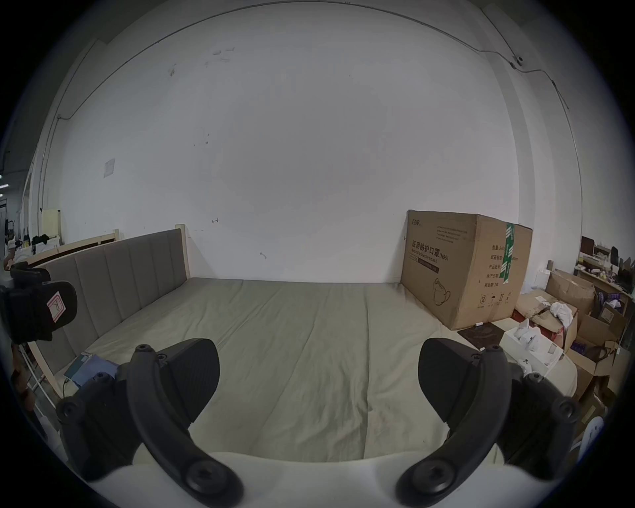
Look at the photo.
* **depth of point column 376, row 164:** 1040 mm
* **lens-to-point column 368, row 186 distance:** 1073 mm
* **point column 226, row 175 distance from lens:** 1035 mm
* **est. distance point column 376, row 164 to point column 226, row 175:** 939 mm
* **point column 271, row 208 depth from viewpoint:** 1092 mm
